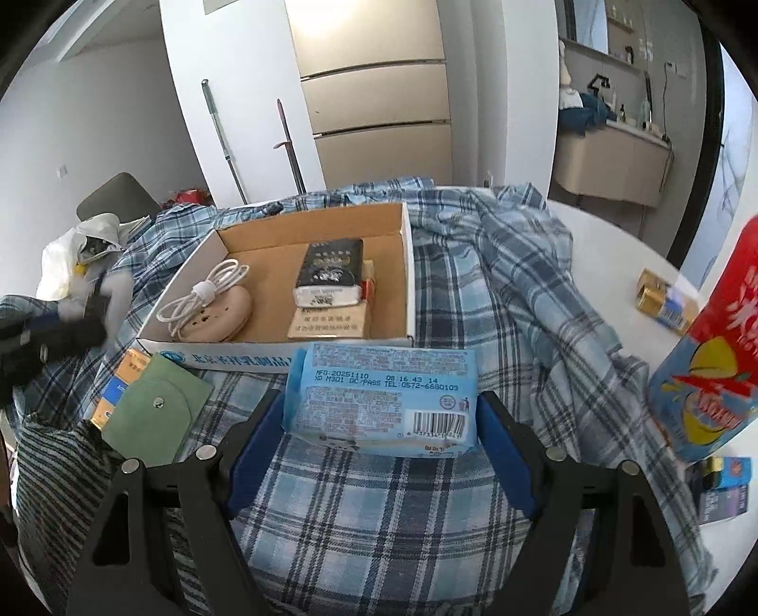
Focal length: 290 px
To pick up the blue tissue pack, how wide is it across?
approx. 42 millimeters
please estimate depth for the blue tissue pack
approx. 102 millimeters
